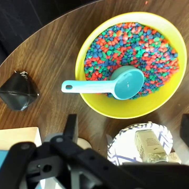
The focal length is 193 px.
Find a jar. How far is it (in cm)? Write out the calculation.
Position in the image: (147, 144)
Endpoints: (139, 152), (159, 142)
Apparent size = sqrt((159 - 139)^2 + (152 - 142)^2) = 22 px
Actual size ≈ 4.8 cm
Depth = focal length * actual size / apparent size = 193 * 4.8 / 22 = 42.1 cm
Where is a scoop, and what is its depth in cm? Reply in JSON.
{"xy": [127, 83], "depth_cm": 33.1}
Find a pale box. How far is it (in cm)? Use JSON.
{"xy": [3, 137], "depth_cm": 38.1}
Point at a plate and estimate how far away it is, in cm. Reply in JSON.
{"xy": [122, 151], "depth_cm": 46.5}
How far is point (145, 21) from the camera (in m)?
0.285
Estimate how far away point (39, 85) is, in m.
0.367
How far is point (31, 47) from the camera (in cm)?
32.9
